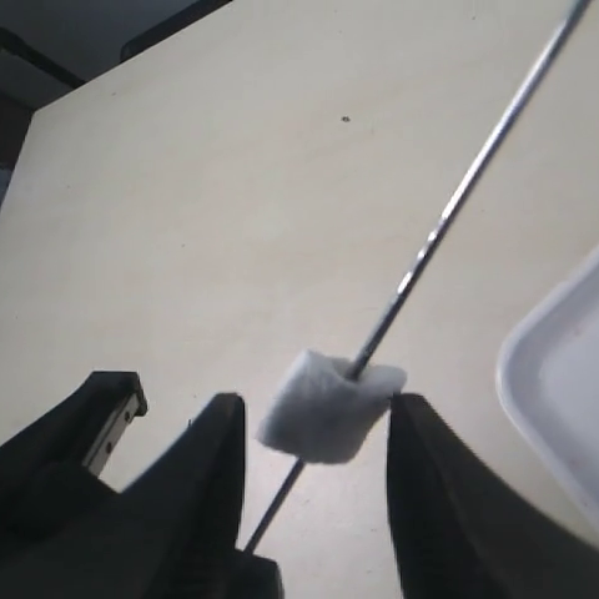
Query: My fingers need to get to the metal skewer seen at (565, 28). Left or right, up or down, forward or back, by how much each?
1: right 13 centimeters, down 8 centimeters and forward 25 centimeters 2: left 13 centimeters, up 8 centimeters and forward 25 centimeters 3: left 13 centimeters, down 8 centimeters and forward 25 centimeters 4: right 13 centimeters, up 8 centimeters and forward 25 centimeters
Result: 4
